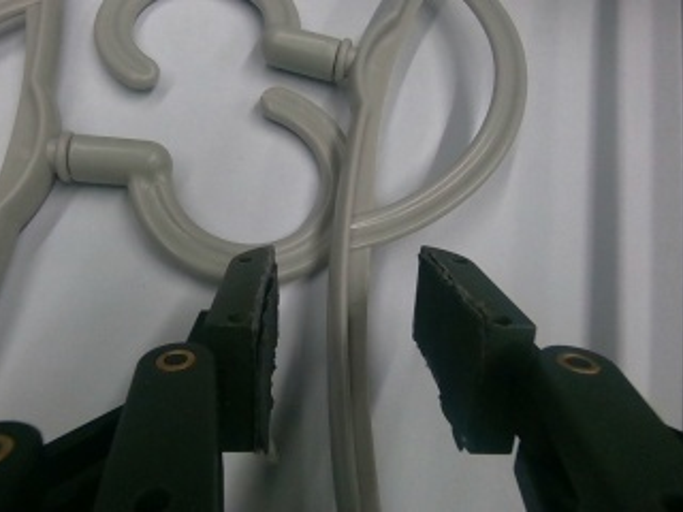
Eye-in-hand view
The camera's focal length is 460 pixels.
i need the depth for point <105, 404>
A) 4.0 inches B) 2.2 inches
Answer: A
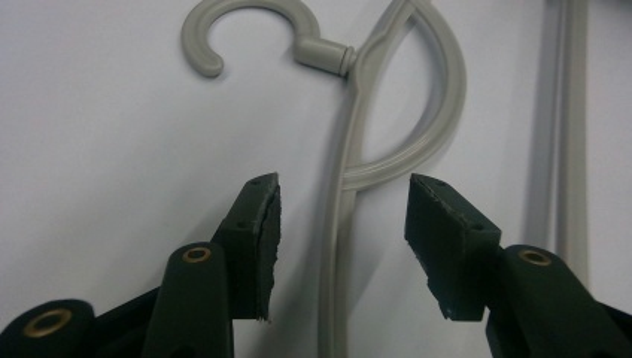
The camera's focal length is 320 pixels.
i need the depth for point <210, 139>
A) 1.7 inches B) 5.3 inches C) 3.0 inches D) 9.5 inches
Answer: B
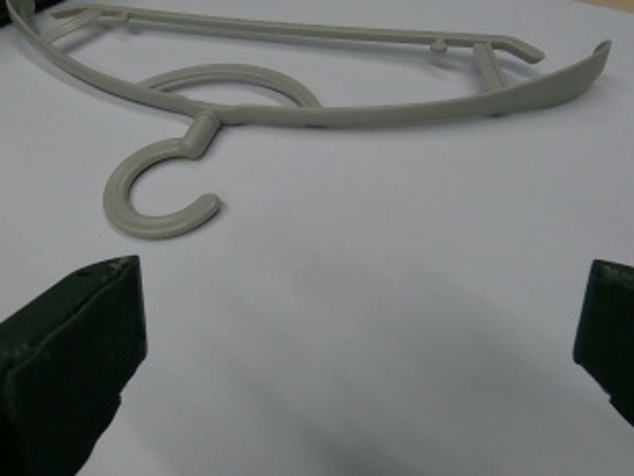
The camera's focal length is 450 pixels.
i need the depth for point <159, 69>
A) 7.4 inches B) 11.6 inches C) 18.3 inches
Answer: B
